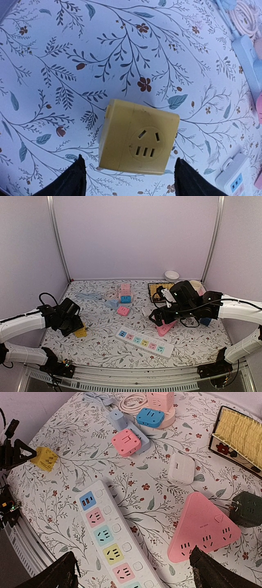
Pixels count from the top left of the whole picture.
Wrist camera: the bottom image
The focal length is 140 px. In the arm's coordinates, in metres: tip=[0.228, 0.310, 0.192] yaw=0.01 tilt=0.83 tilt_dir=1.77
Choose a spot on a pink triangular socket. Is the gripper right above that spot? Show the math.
Pink triangular socket: at (202, 533)
Where the gripper would land: (152, 546)
Error right in the picture ≈ 0.093 m
Error up in the picture ≈ 0.018 m
Picture right, in the arm's axes = (cos(yaw), sin(yaw)) = (cos(0.01), sin(0.01)) = (1.000, 0.010)
Picture up, in the arm's axes = (-sin(yaw), cos(yaw)) = (-0.010, 1.000)
Move = error right × picture right + error up × picture up = 0.093 × (1.000, 0.010) + 0.018 × (-0.010, 1.000) = (0.093, 0.019) m
New position = tip + move = (0.228, 0.310) + (0.093, 0.019) = (0.321, 0.329) m
Length of the move = √(0.093² + 0.019²) = 0.095 m
Lined up (within 0.02 m)? 0.095 ≥ 0.02, so no
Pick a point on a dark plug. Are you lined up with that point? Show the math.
Dark plug: at (246, 509)
Where the gripper would land: (152, 546)
Error right in the picture ≈ 0.182 m
Error up in the picture ≈ 0.046 m
Picture right, in the arm's axes = (cos(yaw), sin(yaw)) = (cos(0.01), sin(0.01)) = (1.000, 0.010)
Picture up, in the arm's axes = (-sin(yaw), cos(yaw)) = (-0.010, 1.000)
Move = error right × picture right + error up × picture up = 0.182 × (1.000, 0.010) + 0.046 × (-0.010, 1.000) = (0.182, 0.048) m
New position = tip + move = (0.228, 0.310) + (0.182, 0.048) = (0.410, 0.358) m
Length of the move = √(0.182² + 0.048²) = 0.188 m
Lined up (within 0.02 m)? 0.188 ≥ 0.02, so no
